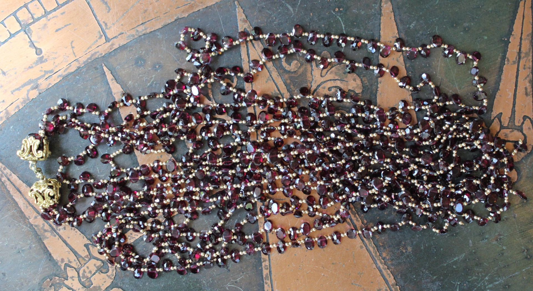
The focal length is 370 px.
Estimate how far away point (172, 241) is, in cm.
17.3
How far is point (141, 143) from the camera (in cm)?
16.9
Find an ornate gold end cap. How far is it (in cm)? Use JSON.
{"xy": [34, 148], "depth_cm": 16.7}
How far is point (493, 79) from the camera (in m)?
0.169
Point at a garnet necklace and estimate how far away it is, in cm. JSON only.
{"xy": [274, 158], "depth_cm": 16.6}
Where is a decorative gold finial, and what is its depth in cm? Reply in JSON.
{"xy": [44, 189], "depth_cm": 16.8}
